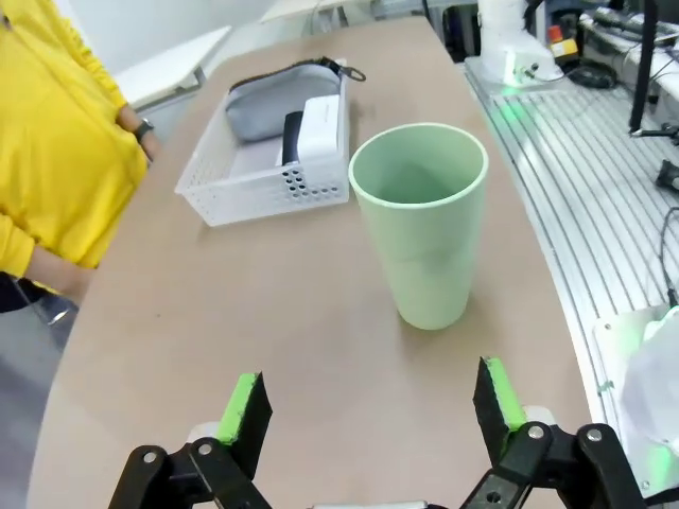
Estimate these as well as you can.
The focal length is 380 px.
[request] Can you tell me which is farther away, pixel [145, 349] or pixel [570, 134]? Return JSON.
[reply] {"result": "pixel [570, 134]"}
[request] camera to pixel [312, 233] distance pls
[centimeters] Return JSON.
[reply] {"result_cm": 44.1}
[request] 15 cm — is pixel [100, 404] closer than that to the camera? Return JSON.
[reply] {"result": false}
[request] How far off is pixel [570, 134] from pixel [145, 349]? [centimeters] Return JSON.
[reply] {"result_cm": 82.9}
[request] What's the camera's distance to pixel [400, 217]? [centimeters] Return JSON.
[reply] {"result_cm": 21.7}
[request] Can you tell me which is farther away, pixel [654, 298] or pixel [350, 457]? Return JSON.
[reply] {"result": "pixel [654, 298]"}
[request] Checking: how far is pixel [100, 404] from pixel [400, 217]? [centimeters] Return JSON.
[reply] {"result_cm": 38.9}
